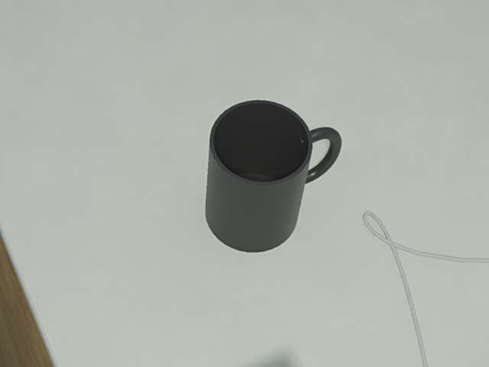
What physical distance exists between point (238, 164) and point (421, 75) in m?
0.211

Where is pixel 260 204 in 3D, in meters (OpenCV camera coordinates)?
(0.012, 0.016, 0.803)

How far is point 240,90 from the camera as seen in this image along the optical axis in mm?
956

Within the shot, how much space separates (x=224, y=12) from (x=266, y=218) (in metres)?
0.267

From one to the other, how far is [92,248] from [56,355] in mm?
96

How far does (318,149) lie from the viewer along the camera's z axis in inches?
36.50

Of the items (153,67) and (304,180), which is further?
(153,67)

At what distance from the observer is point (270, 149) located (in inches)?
34.25

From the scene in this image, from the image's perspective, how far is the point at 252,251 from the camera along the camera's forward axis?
0.867m

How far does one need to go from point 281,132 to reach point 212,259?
119mm

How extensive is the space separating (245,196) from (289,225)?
72mm

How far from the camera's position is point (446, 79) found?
97.9cm

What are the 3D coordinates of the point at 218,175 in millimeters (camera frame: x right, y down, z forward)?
(-19, -6, 797)

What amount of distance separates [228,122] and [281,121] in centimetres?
4.3

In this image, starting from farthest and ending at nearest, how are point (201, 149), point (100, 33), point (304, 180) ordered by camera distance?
point (100, 33) > point (201, 149) > point (304, 180)

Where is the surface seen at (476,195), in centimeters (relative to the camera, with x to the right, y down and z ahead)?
(20.1, 1.0, 91.2)

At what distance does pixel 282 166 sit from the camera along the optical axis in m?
0.880

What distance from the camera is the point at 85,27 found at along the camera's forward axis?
98.4 cm

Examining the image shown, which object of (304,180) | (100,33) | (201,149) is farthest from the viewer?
(100,33)

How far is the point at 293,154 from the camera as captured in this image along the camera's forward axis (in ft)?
2.795

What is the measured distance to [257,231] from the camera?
2.748ft

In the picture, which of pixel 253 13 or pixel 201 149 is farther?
pixel 253 13
